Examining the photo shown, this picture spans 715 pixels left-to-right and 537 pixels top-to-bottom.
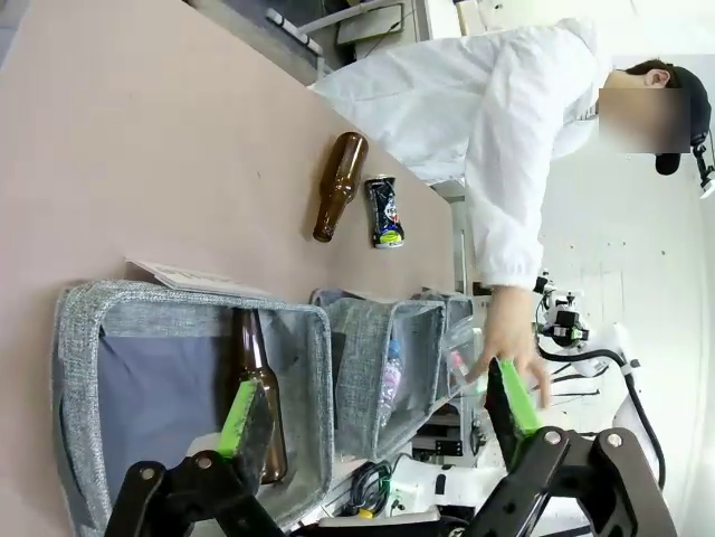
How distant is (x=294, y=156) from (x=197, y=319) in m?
0.27

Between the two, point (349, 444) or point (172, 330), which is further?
point (349, 444)

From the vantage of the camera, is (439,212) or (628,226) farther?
(628,226)

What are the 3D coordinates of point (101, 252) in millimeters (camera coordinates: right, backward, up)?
(-212, -286, 18)

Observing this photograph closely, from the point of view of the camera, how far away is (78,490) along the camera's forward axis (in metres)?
0.21

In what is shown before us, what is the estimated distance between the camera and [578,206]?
131.45 inches

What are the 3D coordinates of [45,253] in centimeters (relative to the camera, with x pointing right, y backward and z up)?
(-23.7, -24.0, 1.6)

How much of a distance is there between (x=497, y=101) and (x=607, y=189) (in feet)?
11.09

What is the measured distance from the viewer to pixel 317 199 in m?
0.58

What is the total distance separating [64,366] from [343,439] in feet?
1.22

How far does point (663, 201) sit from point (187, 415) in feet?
12.90

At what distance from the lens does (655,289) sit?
2886mm

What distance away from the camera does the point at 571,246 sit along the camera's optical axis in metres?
3.34

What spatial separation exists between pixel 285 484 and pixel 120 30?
51.9cm

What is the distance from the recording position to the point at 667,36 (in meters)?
1.83

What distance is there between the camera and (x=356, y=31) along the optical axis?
2063mm

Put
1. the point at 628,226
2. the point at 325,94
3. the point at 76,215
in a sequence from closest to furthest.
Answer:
the point at 76,215 < the point at 325,94 < the point at 628,226

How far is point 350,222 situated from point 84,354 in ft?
1.66

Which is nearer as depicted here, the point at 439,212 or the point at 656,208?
the point at 439,212

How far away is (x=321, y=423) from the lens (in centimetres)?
43.6

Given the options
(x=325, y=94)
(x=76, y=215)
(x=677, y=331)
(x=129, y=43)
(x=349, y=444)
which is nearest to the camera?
(x=76, y=215)

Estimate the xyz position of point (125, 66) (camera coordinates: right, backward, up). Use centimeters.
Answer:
(-21.9, -29.9, 19.4)

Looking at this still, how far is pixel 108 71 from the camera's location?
0.28 meters
